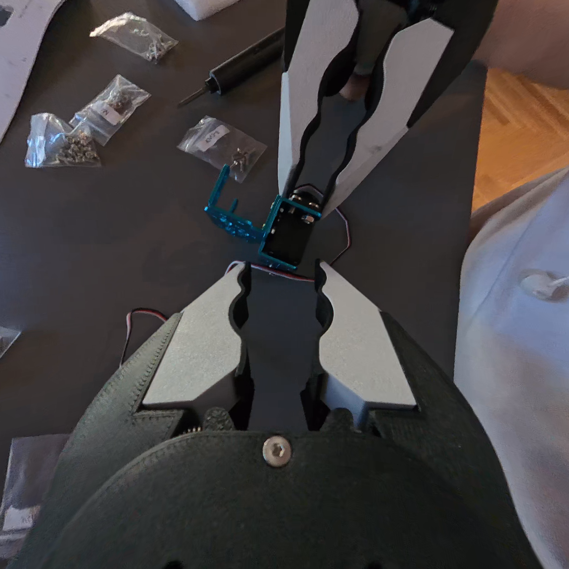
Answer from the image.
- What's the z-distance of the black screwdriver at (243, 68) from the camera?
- 20 cm
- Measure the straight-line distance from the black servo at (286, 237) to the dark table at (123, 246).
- 13 cm
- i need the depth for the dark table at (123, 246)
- 18 cm
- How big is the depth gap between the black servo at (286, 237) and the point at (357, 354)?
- 6 cm
